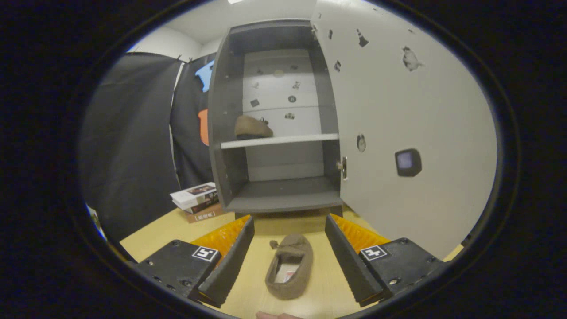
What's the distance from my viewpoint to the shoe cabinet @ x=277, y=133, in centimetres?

61.9 cm

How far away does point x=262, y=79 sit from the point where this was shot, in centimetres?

58.2 cm

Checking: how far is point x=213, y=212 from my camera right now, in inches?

20.0 in

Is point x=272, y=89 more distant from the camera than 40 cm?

yes

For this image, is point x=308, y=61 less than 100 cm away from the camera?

yes

